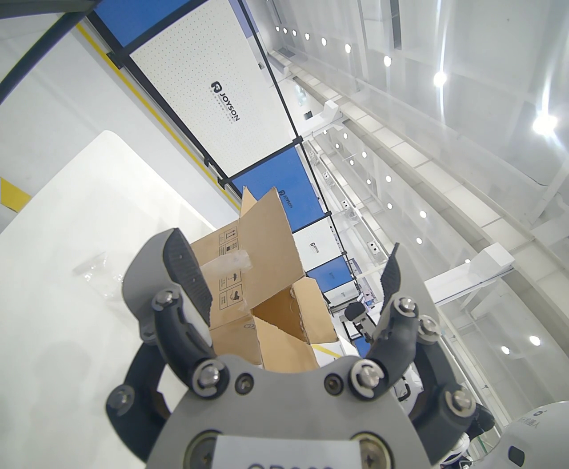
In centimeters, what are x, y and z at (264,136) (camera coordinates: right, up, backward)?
(-28.7, 114.8, -246.0)

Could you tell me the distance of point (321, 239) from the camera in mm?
4066

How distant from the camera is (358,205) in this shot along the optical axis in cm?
759.6

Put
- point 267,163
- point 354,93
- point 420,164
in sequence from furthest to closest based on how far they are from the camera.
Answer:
point 354,93, point 420,164, point 267,163

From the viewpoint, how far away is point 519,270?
13.239ft

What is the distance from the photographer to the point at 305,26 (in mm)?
7188

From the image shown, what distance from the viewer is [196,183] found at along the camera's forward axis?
218.1cm

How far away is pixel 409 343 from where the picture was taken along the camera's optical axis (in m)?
0.068

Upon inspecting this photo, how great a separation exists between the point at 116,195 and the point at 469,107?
608.6cm

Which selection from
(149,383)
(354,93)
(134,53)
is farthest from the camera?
(354,93)

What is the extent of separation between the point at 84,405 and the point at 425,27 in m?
6.573

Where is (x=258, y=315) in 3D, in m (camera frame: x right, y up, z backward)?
(-0.097, -0.257, -0.667)

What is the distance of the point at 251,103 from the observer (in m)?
2.188

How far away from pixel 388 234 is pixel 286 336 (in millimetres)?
7534

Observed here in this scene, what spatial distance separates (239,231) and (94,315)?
277 mm

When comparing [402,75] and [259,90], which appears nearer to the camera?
[259,90]

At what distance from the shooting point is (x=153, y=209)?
48.0 centimetres

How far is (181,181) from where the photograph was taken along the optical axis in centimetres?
191.4

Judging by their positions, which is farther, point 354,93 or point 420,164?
point 354,93

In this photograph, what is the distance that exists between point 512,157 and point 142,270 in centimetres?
601.7

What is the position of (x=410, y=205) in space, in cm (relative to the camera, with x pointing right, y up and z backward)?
(366.5, 88.7, -638.9)

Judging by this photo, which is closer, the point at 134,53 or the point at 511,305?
the point at 134,53

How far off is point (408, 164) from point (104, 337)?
6900mm
